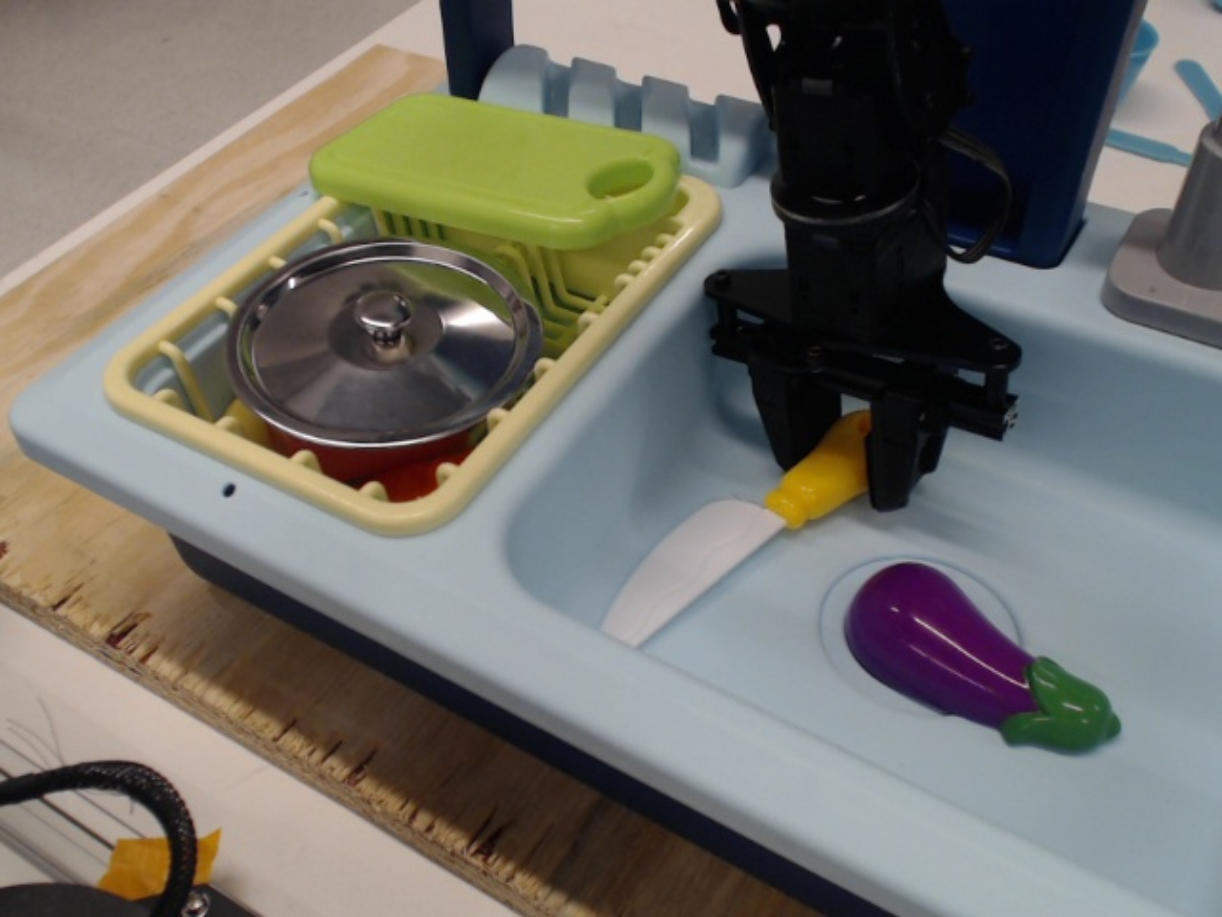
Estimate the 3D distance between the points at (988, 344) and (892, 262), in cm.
3.6
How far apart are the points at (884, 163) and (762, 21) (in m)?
0.047
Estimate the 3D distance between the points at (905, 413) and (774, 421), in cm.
5.1
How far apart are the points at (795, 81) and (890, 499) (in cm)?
14.2
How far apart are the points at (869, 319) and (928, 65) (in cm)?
7.2
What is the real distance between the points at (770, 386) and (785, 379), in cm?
0.6
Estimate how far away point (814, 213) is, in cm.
30.9
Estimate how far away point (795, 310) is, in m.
0.344
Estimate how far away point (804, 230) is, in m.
0.309
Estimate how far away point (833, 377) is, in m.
0.363
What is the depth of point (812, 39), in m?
0.307
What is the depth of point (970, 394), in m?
0.340
